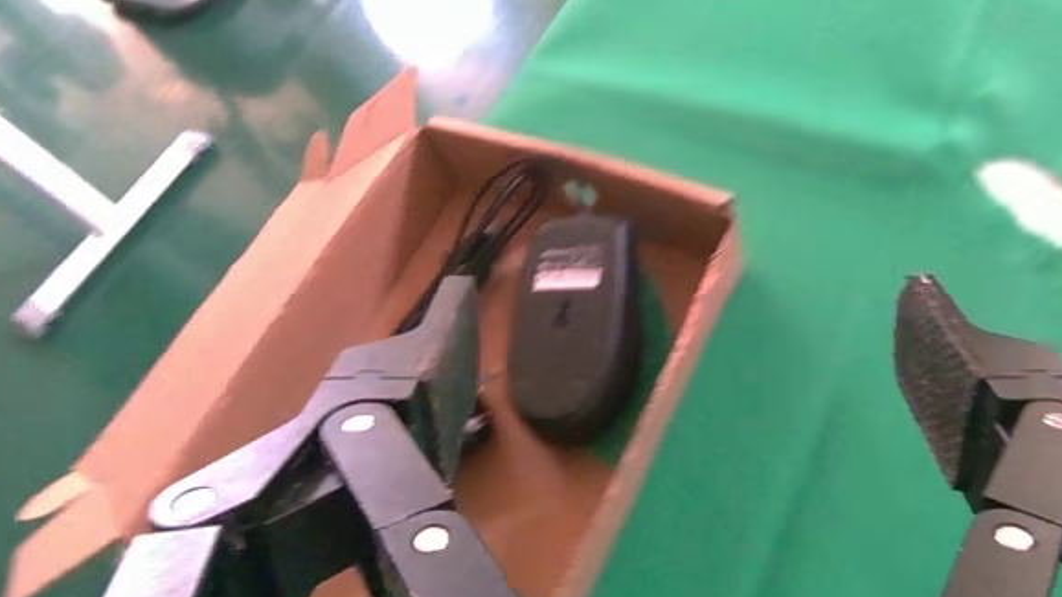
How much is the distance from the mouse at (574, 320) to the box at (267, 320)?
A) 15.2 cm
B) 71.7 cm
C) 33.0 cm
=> A) 15.2 cm
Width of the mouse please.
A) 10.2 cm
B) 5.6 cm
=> B) 5.6 cm
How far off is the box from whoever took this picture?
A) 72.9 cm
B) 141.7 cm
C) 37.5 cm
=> C) 37.5 cm
